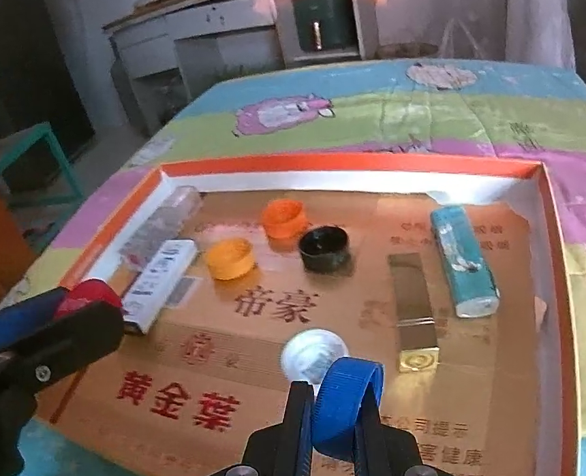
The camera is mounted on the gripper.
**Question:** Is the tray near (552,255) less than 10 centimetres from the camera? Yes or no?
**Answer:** no

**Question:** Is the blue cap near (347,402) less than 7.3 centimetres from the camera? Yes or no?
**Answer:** no

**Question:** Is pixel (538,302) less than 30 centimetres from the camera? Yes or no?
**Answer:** yes

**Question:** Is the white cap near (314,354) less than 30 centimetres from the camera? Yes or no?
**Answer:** yes

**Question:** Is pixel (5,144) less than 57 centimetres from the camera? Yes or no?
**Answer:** no

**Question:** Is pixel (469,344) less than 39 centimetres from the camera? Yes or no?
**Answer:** yes

